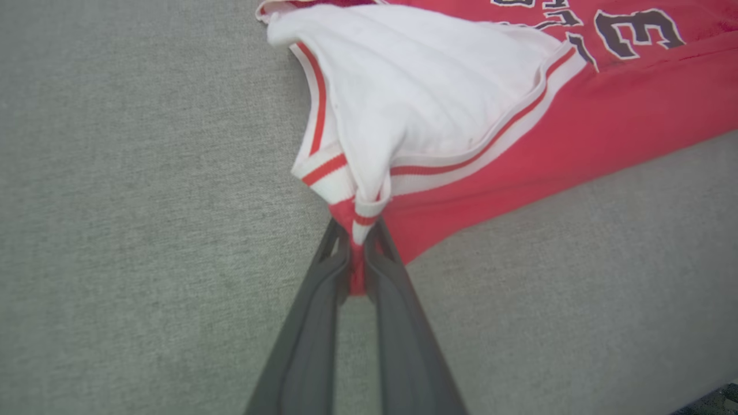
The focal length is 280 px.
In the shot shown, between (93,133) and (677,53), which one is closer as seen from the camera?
(93,133)

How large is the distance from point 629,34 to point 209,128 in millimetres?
289

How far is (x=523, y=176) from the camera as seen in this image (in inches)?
5.48

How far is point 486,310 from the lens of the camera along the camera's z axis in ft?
0.428

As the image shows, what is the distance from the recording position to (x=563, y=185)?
15.0cm

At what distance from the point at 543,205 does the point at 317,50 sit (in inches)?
5.29

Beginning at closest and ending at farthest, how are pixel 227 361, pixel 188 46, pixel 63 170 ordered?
pixel 227 361
pixel 63 170
pixel 188 46

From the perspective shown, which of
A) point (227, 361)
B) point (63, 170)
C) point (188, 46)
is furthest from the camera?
point (188, 46)

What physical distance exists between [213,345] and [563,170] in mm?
188

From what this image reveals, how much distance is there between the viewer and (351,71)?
10.7 cm

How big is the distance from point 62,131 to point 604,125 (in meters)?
0.304

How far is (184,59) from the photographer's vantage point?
167 mm

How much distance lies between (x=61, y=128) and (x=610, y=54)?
0.341 metres

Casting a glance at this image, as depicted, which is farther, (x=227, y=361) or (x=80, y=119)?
(x=80, y=119)

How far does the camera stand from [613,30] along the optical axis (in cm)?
19.5

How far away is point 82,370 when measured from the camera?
11.1 cm

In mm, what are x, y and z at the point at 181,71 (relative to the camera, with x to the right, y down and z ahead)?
(-110, -73, 163)

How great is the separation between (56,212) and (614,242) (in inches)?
11.24

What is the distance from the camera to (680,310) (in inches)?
5.41

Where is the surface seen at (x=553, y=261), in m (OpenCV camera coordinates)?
(0.093, 0.033, 0.140)

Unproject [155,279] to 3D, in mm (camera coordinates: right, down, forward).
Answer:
(-96, 38, 124)

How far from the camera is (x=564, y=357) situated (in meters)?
0.127

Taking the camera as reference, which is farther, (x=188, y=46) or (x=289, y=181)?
(x=188, y=46)
